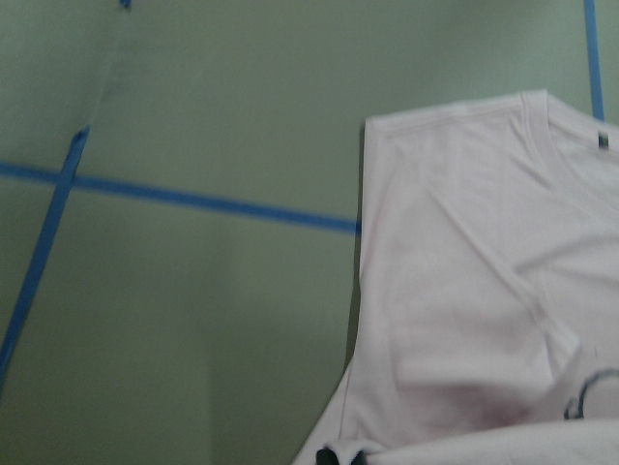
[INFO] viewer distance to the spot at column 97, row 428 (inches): 9.9
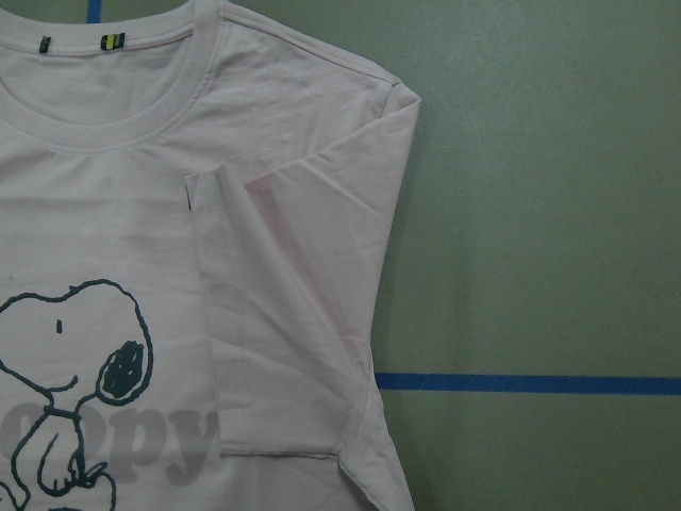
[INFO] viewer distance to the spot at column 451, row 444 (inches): 11.4
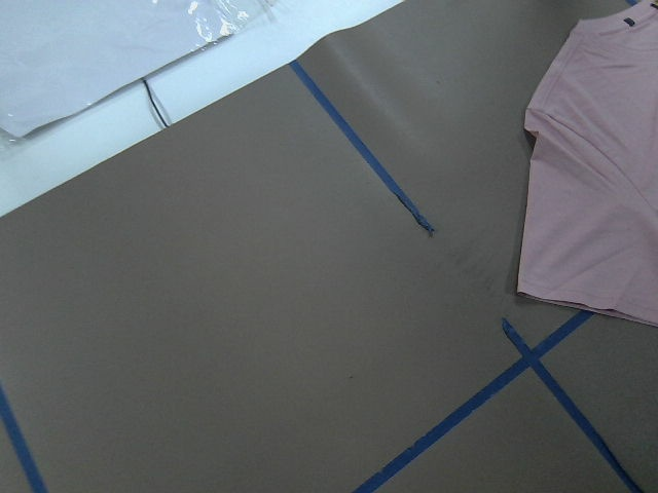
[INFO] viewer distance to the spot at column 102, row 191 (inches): 17.9
